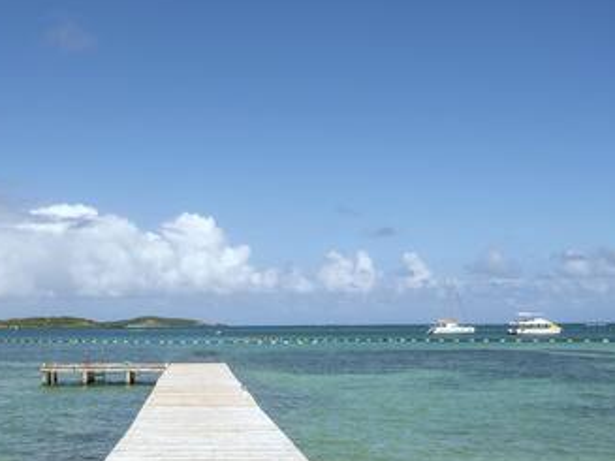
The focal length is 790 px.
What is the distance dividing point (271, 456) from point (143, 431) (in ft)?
13.4

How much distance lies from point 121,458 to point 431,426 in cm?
1391

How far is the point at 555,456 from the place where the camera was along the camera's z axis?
2002 cm

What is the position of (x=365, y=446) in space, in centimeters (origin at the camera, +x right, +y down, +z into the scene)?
(155, 586, 2084)

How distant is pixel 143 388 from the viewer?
3938 cm

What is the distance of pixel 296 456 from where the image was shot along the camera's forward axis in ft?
45.6

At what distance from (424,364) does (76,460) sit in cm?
4566

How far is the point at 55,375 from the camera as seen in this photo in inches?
1634

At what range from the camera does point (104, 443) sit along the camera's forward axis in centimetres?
2119

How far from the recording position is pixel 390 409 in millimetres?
29659

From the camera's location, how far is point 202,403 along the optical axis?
893 inches

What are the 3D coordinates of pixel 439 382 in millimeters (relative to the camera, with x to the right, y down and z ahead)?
(7020, 8344, 42540)

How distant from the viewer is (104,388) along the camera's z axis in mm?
39665

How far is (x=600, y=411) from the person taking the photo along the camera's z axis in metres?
30.1

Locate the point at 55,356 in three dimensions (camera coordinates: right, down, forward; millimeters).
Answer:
(-24953, 12533, 74831)
